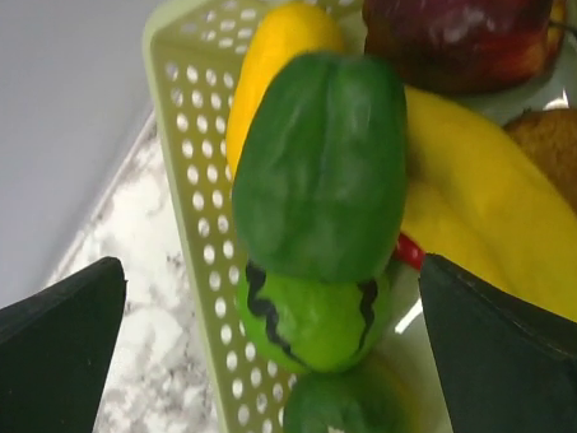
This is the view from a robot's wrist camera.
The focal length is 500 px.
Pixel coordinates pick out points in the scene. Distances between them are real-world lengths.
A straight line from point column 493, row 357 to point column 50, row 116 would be 33 cm long.
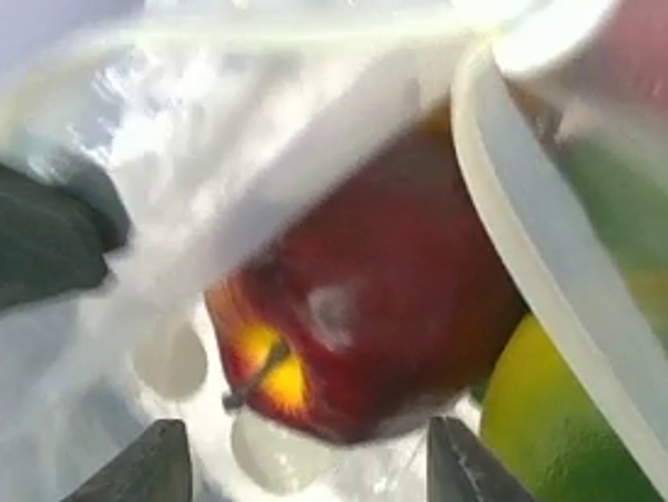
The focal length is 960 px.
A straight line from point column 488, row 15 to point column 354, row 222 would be 11 cm long.
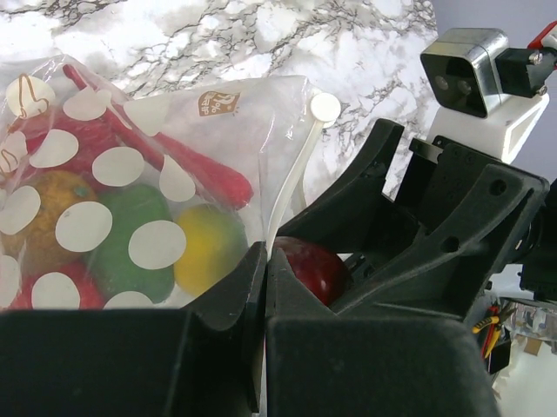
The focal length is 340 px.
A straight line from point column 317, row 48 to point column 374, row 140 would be 28 cm long.
